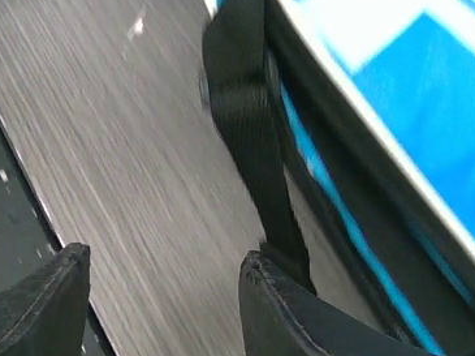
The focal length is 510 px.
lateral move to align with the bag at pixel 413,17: right by 3 in
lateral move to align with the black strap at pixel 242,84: right by 1 in
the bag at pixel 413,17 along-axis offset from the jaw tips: 3 in
